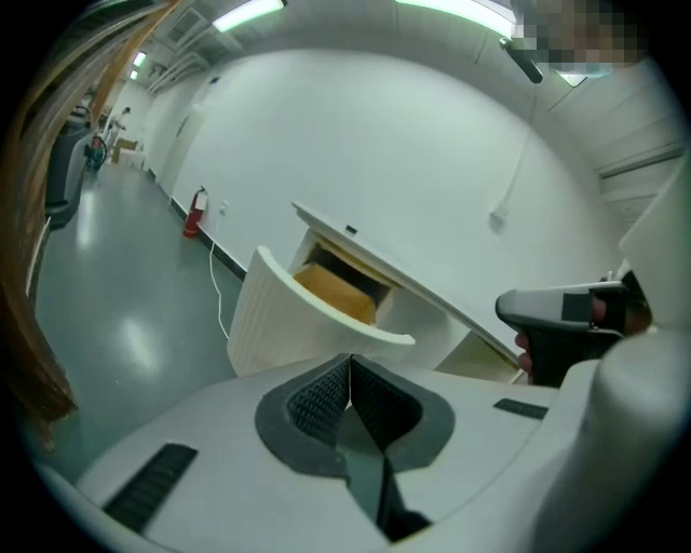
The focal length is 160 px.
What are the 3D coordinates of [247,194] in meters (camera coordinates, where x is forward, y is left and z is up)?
(1.081, 0.782, 0.628)

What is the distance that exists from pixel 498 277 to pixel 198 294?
190.0 cm

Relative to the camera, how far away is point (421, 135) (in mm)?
763

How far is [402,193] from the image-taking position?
0.856 m

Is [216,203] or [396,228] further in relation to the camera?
[216,203]

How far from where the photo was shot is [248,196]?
107.9 centimetres

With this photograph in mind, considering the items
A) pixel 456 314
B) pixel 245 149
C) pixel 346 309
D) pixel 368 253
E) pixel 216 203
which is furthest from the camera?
pixel 216 203

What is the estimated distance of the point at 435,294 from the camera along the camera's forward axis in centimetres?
35.4

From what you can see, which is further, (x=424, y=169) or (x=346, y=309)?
(x=424, y=169)

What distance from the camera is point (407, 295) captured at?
92.6 cm

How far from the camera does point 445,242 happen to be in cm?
84.5

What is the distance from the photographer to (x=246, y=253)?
115.6 centimetres

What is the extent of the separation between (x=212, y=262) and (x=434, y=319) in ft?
5.688

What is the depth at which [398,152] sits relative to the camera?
0.815 m

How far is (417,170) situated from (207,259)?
170.2 centimetres

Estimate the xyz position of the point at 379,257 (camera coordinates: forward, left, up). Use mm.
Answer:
(317, -62, 35)

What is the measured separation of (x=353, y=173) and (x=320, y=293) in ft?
2.598

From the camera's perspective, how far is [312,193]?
0.972 m

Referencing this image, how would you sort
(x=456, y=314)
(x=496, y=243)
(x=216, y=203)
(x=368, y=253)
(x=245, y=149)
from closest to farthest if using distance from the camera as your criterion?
1. (x=368, y=253)
2. (x=456, y=314)
3. (x=496, y=243)
4. (x=245, y=149)
5. (x=216, y=203)

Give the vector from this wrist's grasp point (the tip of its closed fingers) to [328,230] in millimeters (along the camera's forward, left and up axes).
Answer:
(212, 47, 144)

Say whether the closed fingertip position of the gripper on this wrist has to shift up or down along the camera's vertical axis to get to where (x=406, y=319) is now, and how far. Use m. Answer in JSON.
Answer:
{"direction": "down", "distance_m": 0.216}

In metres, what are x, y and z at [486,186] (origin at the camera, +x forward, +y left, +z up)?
(0.728, -0.825, 0.533)

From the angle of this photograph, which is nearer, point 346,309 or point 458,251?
point 346,309

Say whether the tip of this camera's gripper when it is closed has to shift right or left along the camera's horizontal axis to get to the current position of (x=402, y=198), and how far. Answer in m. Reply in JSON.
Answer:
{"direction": "right", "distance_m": 0.302}

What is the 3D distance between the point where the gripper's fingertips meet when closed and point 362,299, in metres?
0.375

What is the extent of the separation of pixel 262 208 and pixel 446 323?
1.470 m

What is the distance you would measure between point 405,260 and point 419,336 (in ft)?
1.604
